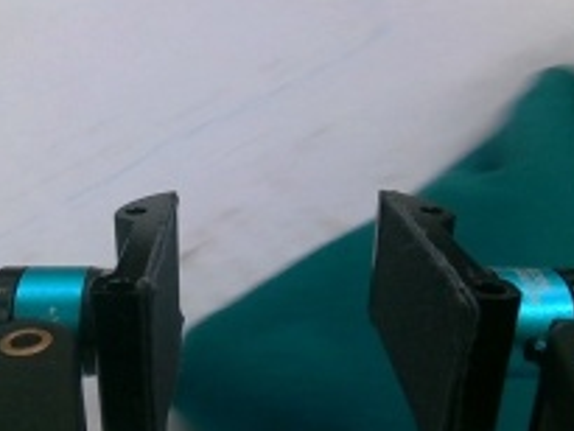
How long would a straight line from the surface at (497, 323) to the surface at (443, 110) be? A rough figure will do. 18 cm
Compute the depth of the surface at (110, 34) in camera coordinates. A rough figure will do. 24 cm
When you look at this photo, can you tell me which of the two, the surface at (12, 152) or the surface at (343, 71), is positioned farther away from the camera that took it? The surface at (343, 71)
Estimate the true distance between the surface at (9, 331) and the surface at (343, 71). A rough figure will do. 21 cm
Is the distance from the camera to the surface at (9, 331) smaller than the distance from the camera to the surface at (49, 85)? Yes
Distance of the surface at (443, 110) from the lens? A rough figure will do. 25 cm
